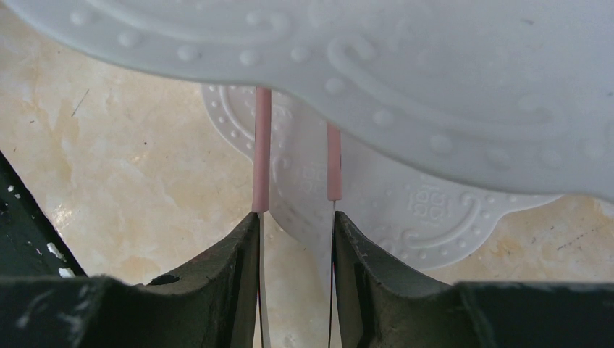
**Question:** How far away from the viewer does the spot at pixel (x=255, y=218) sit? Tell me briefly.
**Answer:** Its depth is about 13.3 cm.

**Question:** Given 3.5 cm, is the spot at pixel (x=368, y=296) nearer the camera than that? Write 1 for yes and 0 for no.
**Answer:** 0

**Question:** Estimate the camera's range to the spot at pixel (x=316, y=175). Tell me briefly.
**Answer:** 17.2 cm, roughly.

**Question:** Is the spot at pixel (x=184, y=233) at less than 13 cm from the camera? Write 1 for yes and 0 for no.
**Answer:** 0

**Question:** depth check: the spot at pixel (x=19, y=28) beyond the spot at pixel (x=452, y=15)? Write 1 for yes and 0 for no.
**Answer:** 1

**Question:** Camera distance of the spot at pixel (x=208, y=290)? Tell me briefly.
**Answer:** Maybe 6.5 cm.

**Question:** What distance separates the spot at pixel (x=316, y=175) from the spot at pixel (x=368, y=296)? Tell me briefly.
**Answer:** Best guess: 10.3 cm.

